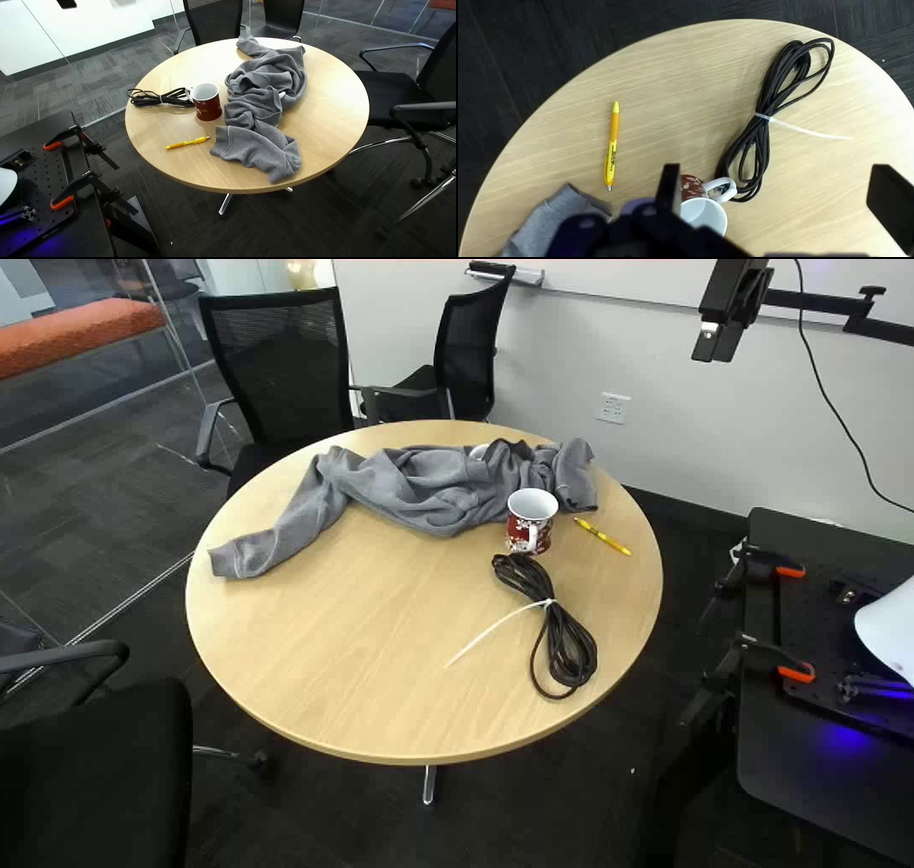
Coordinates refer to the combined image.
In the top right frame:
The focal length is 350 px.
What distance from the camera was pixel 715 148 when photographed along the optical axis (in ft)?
1.90

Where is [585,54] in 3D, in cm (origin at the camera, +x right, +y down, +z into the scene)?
(-31.4, -23.0, 112.1)

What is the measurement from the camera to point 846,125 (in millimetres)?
641

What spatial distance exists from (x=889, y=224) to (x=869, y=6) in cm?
145.7

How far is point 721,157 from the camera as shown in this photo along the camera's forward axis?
22.98 inches

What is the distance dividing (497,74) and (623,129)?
0.73 meters

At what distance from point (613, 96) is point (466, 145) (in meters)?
0.82

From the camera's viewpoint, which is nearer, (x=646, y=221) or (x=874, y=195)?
(x=646, y=221)

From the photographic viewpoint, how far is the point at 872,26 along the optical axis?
136.9cm

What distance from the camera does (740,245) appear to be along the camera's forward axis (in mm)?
649

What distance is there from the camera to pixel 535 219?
0.51 meters

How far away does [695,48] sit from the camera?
1.739 feet

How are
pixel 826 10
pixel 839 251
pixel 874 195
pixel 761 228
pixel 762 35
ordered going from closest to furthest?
pixel 874 195 < pixel 762 35 < pixel 761 228 < pixel 839 251 < pixel 826 10

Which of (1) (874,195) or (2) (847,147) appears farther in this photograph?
(2) (847,147)

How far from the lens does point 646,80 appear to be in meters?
0.52

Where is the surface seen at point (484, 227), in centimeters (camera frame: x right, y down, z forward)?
(-28.7, 14.3, 51.6)

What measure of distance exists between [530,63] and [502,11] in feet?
0.51

